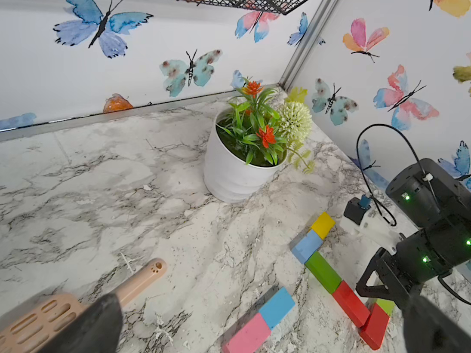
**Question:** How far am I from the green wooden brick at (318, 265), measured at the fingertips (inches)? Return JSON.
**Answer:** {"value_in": 17}

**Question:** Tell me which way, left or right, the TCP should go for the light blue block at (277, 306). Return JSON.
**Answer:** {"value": "right"}

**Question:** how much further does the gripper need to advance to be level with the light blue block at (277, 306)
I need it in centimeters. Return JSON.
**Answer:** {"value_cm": 20}

